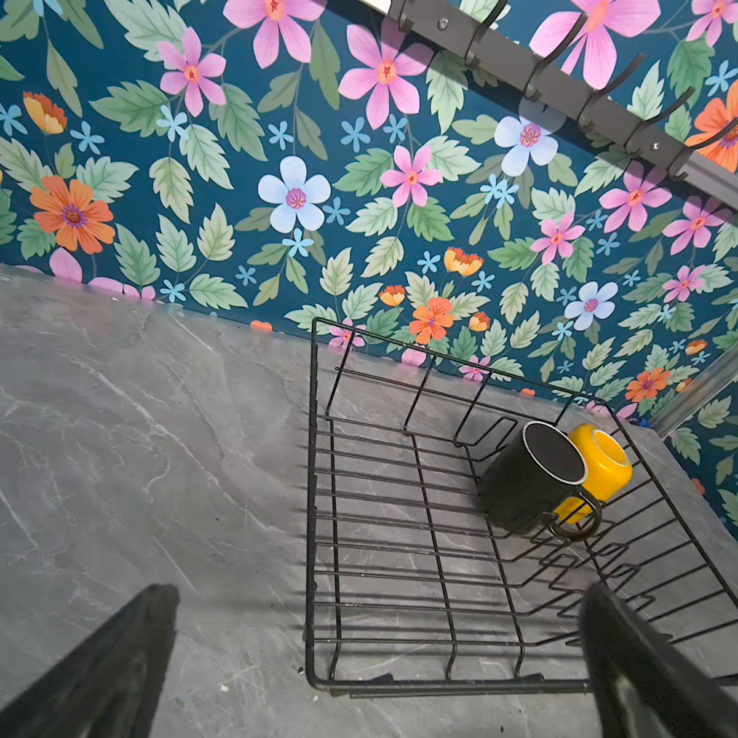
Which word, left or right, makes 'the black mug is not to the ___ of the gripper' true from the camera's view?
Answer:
left
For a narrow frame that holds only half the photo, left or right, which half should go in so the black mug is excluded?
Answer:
left
